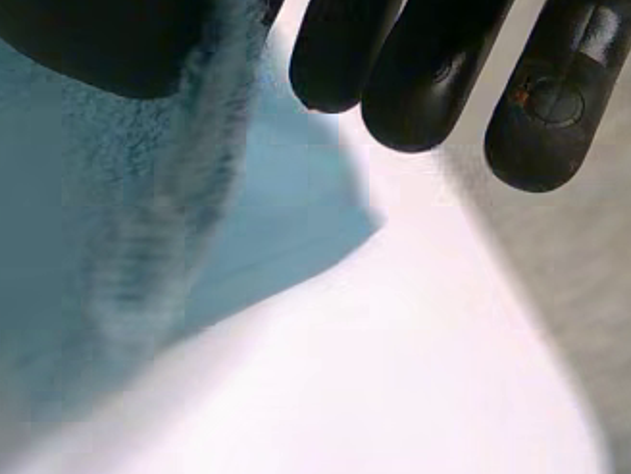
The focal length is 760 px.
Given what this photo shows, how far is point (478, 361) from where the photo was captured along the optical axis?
1.632ft

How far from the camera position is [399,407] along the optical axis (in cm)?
37.9

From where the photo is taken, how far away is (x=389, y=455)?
0.351m

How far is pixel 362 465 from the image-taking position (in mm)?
329

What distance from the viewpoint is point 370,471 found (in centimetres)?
33.2

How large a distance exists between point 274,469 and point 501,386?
0.888 feet

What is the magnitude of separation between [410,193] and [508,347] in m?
0.132

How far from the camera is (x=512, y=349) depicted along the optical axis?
1.863 ft

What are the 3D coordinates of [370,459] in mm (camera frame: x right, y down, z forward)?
(23, 95, 335)

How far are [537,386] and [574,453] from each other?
5.5 centimetres

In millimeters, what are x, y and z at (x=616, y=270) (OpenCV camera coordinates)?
(242, 26, 619)

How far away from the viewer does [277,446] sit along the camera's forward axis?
28.6 cm

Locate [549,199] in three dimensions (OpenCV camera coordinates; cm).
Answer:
(19.2, -3.1, 62.6)

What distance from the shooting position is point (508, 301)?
2.030 feet

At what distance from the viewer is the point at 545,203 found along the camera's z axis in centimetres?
62.8
